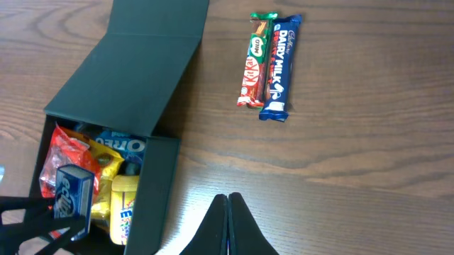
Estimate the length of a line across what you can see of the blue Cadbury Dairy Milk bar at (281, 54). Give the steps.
Physical size ≈ 14.1 cm
Opposite edges: (273, 119), (287, 17)
Size in pixels = √((287 − 273)² + (119 − 17)²) = 103 px
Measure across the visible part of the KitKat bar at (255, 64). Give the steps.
Physical size ≈ 13.3 cm
Opposite edges: (249, 107), (263, 14)
Size in pixels = √((263 − 249)² + (107 − 14)²) = 94 px
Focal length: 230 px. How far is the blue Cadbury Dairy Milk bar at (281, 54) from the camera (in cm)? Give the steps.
Distance = focal length × physical size / size in pixels = 230 × 14.1 / 103 = 31.5 cm
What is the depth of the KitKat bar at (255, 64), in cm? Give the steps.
Distance = focal length × physical size / size in pixels = 230 × 13.3 / 94 = 32.5 cm
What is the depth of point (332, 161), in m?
0.292
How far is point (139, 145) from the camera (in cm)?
34.1
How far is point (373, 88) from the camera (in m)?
0.284
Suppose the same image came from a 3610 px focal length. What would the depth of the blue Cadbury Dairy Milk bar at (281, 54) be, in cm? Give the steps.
Distance = focal length × physical size / size in pixels = 3610 × 14.1 / 103 = 494.2 cm
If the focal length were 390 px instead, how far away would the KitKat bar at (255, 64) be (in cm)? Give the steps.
Distance = focal length × physical size / size in pixels = 390 × 13.3 / 94 = 55.2 cm
